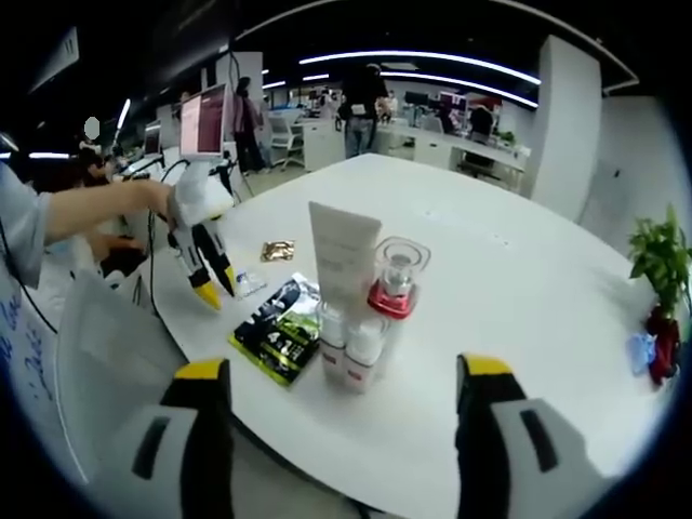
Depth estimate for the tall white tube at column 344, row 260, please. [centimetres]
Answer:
17.5 cm
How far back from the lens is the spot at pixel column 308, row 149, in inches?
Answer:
111.3 in
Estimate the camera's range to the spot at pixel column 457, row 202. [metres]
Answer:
0.640 m
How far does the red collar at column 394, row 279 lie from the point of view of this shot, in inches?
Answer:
6.4 in
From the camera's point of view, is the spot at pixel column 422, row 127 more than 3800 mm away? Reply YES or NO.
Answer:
NO
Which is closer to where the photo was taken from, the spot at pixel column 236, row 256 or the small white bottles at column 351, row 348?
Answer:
The small white bottles at column 351, row 348
